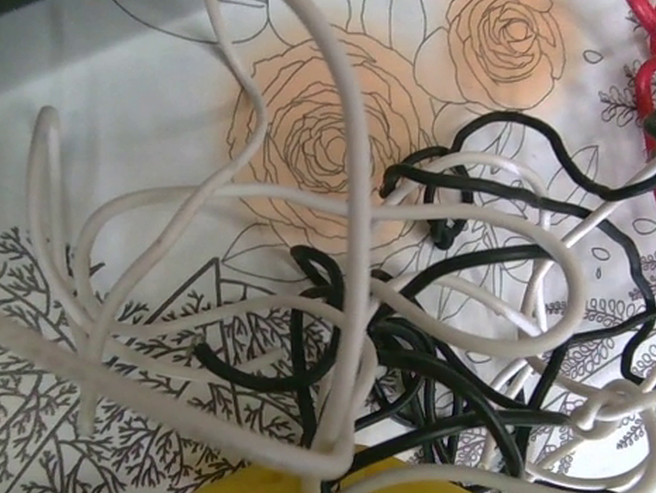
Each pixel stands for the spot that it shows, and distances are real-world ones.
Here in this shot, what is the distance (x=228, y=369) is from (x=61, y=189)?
1.51 inches

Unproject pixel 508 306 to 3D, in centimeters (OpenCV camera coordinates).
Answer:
(3.3, 1.1, 10.2)

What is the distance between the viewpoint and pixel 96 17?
0.087m

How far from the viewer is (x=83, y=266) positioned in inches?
3.29

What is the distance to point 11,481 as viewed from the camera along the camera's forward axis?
3.09 inches

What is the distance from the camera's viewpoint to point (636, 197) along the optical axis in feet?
0.383

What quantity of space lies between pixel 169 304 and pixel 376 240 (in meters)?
0.037

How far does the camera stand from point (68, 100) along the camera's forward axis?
0.277 ft

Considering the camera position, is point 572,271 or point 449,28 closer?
point 572,271

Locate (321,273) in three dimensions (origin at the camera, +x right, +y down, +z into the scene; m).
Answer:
(-0.001, 0.005, 0.094)

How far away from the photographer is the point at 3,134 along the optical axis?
8.1 centimetres

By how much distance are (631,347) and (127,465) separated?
100 mm

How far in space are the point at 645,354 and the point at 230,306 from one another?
8.8 centimetres

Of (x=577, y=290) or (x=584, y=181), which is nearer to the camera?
(x=577, y=290)

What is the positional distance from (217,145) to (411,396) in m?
0.054

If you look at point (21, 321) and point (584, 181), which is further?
point (584, 181)

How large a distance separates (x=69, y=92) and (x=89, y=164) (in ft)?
0.037

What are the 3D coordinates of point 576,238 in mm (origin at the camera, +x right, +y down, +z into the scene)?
(49, -1, 109)

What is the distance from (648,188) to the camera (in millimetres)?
110

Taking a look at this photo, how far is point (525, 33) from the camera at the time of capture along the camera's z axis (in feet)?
0.363

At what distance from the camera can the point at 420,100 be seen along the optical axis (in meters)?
0.103
